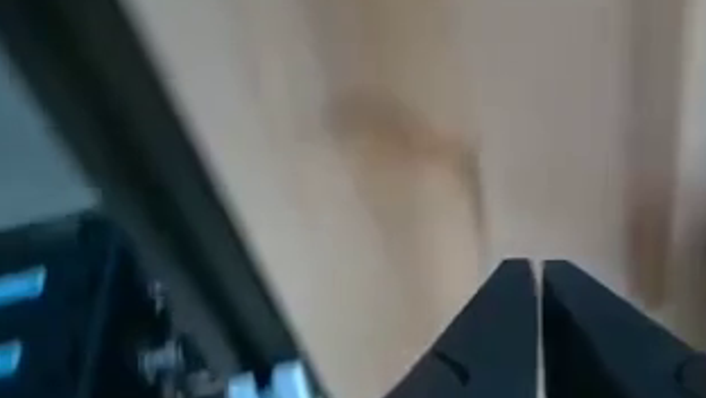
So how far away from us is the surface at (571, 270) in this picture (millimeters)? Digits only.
98
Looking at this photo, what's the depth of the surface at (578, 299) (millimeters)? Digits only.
86
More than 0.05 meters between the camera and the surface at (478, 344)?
yep
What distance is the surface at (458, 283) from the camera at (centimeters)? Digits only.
15.4
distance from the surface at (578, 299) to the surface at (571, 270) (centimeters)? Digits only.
1.3
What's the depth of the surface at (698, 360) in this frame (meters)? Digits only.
0.069
